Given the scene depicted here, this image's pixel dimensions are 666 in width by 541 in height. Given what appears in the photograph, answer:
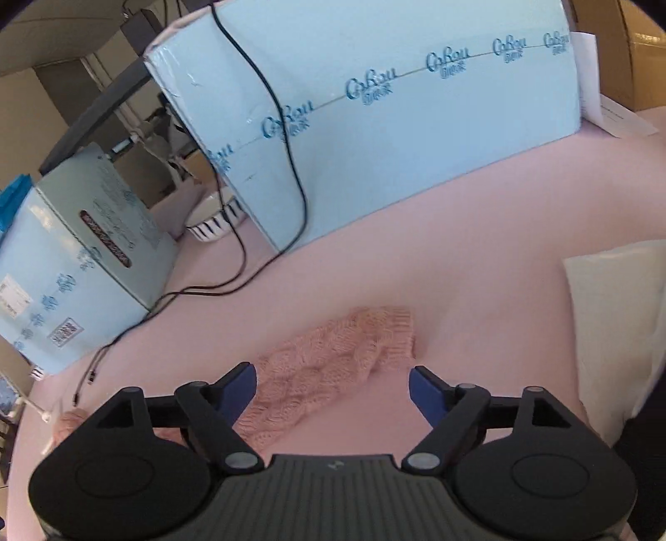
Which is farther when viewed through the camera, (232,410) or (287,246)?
(287,246)

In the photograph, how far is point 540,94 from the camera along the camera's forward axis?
261mm

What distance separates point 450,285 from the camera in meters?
0.233

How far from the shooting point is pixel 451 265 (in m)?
0.245

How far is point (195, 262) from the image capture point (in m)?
0.460

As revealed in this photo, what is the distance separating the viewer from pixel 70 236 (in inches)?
11.94

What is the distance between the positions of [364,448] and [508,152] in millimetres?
362

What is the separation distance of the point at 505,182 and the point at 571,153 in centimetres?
11.7

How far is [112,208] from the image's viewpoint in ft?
1.262

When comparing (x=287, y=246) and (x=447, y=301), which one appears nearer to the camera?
(x=447, y=301)

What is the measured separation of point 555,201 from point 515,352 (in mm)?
169

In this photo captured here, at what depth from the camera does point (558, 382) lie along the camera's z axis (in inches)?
5.88

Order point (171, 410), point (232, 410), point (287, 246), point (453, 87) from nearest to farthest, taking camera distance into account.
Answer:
point (171, 410) → point (232, 410) → point (453, 87) → point (287, 246)

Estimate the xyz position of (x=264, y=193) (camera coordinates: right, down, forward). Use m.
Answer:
(-0.074, -0.110, 0.314)

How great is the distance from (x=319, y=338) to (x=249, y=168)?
0.611ft

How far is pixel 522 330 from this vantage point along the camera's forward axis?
0.600ft

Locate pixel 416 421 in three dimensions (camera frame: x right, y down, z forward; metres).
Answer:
(0.050, 0.077, 0.178)

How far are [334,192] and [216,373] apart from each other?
0.733ft

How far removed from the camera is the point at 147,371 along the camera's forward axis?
1.093ft

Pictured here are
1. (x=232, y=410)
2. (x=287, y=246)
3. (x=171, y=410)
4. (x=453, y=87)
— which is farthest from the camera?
(x=287, y=246)

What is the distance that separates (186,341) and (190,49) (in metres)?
0.314

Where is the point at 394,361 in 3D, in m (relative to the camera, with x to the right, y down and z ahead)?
(0.041, 0.044, 0.209)

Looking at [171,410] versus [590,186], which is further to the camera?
[590,186]
